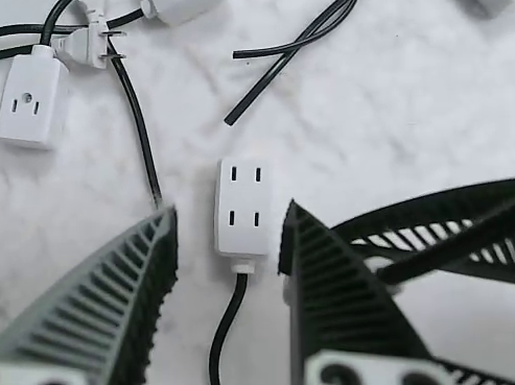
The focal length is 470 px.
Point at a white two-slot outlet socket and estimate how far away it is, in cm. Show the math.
Position in the image: (243, 178)
Edge pixels: (239, 257), (246, 159)
Apparent size = √((246 - 239)² + (257 - 159)²) = 98 px
Physical size ≈ 4.8 cm
Depth = focal length · physical size / apparent size = 470 · 4.8 / 98 = 23.0 cm
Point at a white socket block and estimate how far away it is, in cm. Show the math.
Position in the image: (32, 109)
Edge pixels: (26, 146), (46, 46)
Apparent size = √((46 - 26)² + (146 - 46)²) = 102 px
Physical size ≈ 5.6 cm
Depth = focal length · physical size / apparent size = 470 · 5.6 / 102 = 25.8 cm
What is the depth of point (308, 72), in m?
0.266
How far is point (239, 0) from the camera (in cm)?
28.2
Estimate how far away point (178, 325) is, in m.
0.235
